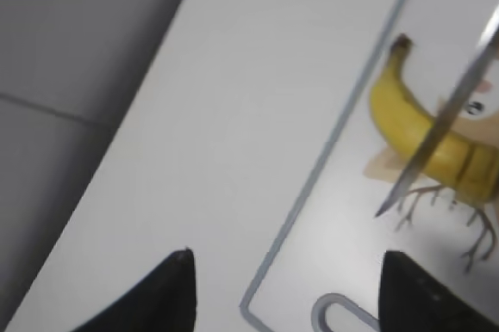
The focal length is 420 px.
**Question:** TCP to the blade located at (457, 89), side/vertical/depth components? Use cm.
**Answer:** 12.6 cm to the right, 1.9 cm up and 21.1 cm forward

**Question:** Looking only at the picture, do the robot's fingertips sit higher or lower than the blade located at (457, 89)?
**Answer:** lower

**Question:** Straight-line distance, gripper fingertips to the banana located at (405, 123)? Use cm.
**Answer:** around 20.1 cm

